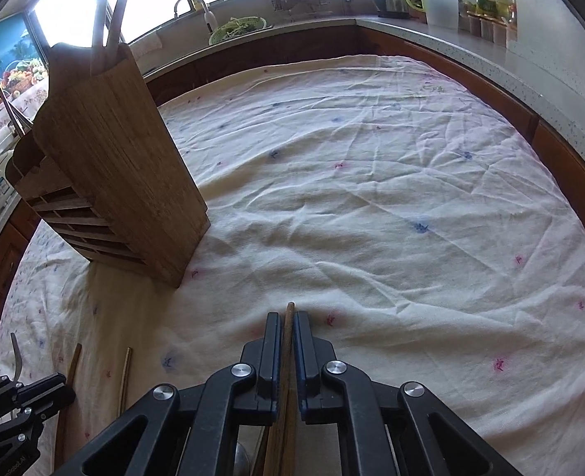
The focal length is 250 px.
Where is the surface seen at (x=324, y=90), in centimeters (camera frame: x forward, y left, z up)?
(29.3, -4.3, 19.5)

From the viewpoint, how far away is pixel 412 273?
0.411ft

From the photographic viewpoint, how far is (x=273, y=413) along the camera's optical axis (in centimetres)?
5.9

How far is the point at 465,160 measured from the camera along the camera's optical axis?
16.8 centimetres

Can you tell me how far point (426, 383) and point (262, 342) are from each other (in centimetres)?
7.8

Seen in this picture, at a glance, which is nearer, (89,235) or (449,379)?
(449,379)

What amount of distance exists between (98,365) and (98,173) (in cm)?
13.4

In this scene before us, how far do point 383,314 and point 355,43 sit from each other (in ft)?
3.704

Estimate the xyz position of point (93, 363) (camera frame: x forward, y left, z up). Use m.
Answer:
(0.126, 0.147, -0.089)

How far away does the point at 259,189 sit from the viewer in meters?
0.194

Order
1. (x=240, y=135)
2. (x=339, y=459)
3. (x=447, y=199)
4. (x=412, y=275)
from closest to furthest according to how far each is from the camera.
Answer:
(x=339, y=459) < (x=412, y=275) < (x=447, y=199) < (x=240, y=135)

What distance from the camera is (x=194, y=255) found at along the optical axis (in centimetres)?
16.7

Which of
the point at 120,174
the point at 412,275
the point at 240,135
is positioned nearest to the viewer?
the point at 120,174

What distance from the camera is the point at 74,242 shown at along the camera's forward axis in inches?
6.29

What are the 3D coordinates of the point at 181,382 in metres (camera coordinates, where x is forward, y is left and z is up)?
(0.113, 0.061, -0.078)

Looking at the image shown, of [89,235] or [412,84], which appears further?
[412,84]

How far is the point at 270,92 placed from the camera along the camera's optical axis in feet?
1.048

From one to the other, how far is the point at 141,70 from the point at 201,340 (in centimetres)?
183.4

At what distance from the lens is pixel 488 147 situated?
0.172 m

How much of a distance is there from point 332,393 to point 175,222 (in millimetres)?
131

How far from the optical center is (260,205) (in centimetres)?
18.2

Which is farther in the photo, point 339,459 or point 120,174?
point 120,174

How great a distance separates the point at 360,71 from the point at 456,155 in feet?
0.760
